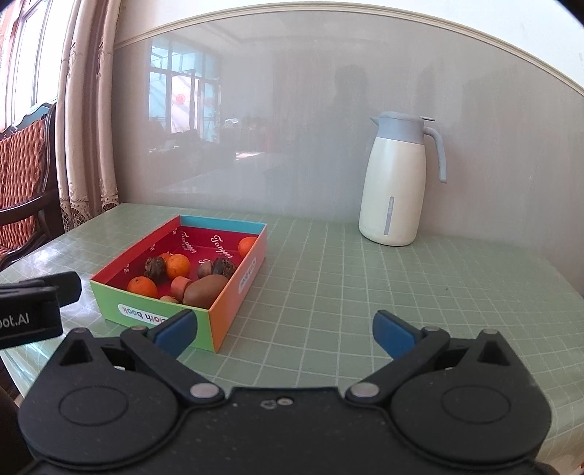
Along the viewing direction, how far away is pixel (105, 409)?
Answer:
4.1 centimeters
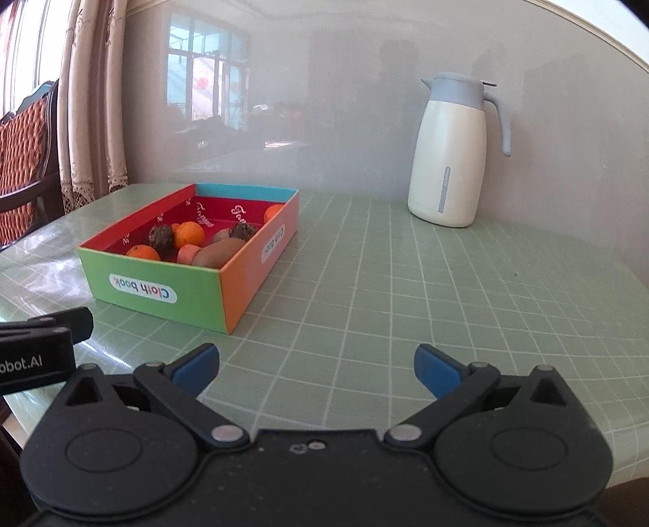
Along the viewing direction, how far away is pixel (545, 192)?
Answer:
49.8 centimeters
